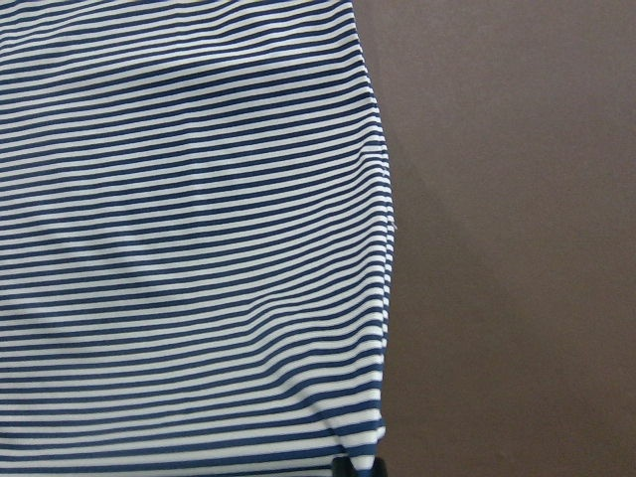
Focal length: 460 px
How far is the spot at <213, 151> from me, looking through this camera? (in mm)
265mm.
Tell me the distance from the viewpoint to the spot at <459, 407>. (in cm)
23.4cm.
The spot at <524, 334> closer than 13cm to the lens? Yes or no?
No.
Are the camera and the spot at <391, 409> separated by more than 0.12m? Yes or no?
Yes.
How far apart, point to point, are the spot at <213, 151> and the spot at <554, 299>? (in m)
0.201m.
